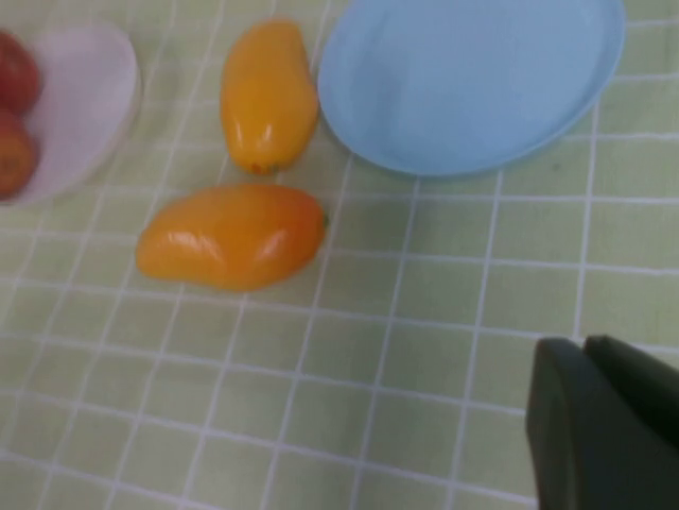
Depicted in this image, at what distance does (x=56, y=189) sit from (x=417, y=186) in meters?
0.28

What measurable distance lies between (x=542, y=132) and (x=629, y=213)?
0.211ft

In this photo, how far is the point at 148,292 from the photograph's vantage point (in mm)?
424

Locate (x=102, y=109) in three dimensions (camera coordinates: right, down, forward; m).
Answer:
(-0.182, -0.123, 0.503)

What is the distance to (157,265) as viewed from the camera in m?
0.39

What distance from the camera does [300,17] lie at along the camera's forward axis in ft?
1.52

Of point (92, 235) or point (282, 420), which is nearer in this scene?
point (282, 420)

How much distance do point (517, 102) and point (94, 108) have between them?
322 millimetres

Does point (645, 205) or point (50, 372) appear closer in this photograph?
point (645, 205)

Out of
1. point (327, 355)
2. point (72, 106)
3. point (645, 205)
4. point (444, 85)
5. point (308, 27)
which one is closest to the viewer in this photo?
point (645, 205)

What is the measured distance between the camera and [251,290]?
0.40 meters

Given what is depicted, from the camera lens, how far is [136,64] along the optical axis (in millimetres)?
506

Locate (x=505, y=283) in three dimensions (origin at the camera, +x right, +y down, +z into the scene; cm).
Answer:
(8.9, 0.8, 34.1)

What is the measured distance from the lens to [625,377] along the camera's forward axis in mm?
92

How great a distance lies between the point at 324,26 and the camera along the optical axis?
0.45 meters

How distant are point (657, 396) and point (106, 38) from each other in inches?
21.34

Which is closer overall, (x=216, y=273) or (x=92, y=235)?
(x=216, y=273)

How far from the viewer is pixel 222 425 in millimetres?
370

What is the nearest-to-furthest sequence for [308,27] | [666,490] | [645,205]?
[666,490] → [645,205] → [308,27]

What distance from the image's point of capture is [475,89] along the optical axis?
39.0 cm

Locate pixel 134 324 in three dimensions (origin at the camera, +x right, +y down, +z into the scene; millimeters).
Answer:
(-132, 36, 419)

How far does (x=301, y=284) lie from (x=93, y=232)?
0.571ft

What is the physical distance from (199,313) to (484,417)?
18.5 cm
